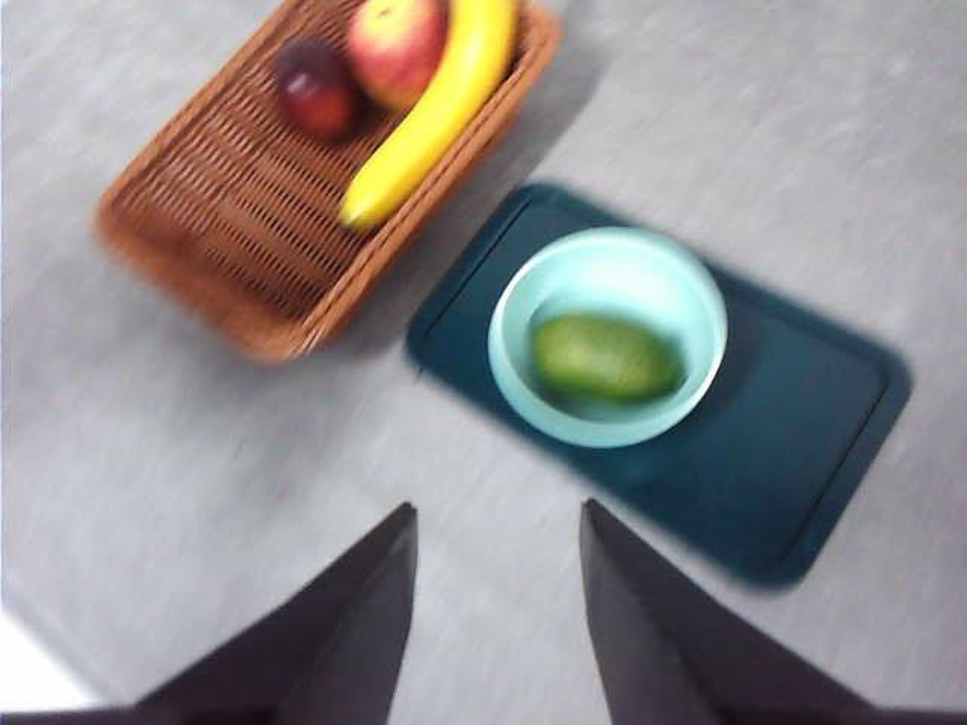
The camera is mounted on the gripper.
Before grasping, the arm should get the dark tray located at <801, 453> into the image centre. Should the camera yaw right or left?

right

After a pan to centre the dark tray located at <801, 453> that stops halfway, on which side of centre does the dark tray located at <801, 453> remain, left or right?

right

